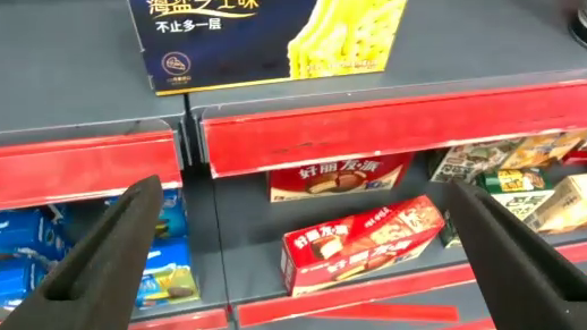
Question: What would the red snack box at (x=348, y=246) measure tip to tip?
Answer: Around 9.8 inches.

